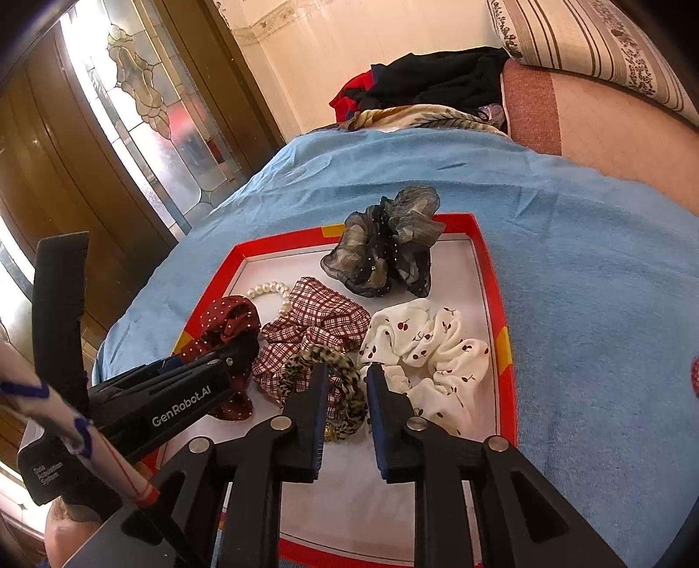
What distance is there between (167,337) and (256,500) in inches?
11.98

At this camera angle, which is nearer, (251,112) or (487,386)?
(487,386)

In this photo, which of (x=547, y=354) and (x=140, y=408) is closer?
(x=140, y=408)

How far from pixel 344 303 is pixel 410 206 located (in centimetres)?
8.2

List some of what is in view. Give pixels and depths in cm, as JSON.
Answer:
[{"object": "leopard-print scrunchie", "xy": [354, 400], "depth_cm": 12.4}, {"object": "white cherry-print scrunchie", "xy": [428, 350], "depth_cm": 13.8}]

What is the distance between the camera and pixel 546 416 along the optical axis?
11.9 cm

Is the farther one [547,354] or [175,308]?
[175,308]

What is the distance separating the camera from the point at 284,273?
0.881ft

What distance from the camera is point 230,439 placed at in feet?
0.548

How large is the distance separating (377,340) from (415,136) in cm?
41.7

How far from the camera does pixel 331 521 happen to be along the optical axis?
4.59 inches

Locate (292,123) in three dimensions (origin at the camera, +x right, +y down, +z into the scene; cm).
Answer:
(-22.0, -74.8, 93.3)

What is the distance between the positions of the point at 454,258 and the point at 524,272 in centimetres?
6.5

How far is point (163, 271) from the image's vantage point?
1.370ft

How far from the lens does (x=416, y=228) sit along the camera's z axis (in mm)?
160

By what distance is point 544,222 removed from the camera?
21.7 centimetres

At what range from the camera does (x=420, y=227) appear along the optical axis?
0.159 metres

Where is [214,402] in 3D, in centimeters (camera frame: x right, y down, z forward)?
(-5.9, 4.6, 10.5)
